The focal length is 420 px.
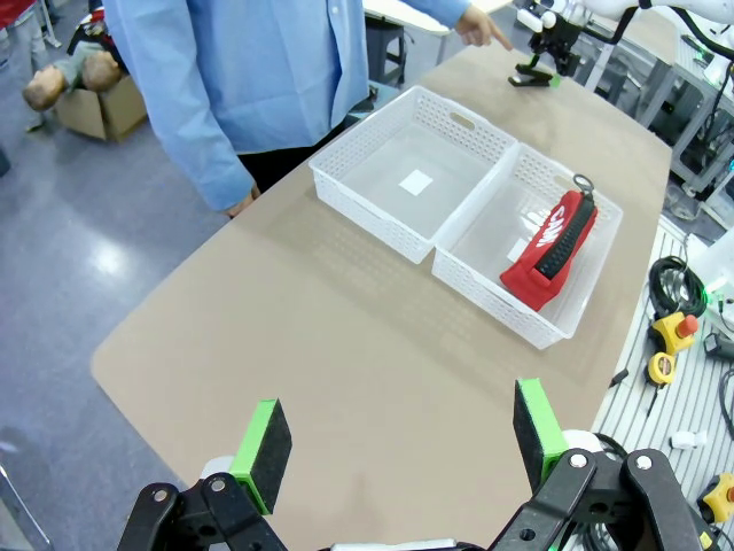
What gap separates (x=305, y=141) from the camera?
742 millimetres

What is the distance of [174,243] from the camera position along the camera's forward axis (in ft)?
5.35

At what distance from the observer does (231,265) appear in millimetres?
566

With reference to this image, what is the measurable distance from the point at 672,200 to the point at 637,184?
1.75 m

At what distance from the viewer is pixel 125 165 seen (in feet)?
5.99

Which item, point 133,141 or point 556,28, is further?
point 133,141

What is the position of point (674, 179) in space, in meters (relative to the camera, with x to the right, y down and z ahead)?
(1.930, -0.650, 2.081)

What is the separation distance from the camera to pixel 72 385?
127.6 centimetres

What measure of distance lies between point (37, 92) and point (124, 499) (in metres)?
1.86

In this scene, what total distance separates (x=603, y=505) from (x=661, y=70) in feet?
8.12

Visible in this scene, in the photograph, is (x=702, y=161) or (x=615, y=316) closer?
(x=615, y=316)

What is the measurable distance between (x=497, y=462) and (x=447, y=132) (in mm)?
559

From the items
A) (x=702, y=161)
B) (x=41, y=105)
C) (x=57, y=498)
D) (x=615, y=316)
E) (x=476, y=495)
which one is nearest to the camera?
(x=476, y=495)

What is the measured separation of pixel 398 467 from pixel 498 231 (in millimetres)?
391

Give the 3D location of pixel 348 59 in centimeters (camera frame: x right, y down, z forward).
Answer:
(-3.9, -39.6, 66.6)

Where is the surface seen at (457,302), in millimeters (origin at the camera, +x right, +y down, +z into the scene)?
(122, 28, 573)

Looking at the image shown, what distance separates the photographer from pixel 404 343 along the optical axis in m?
0.54

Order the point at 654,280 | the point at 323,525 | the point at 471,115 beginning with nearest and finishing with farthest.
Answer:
the point at 323,525 < the point at 471,115 < the point at 654,280

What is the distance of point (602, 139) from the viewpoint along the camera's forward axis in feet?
2.68

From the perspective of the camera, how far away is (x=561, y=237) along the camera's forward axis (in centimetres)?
52.1

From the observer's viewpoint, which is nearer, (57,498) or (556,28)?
(556,28)

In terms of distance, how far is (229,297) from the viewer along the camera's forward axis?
0.54 metres

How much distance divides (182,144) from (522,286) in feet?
1.69
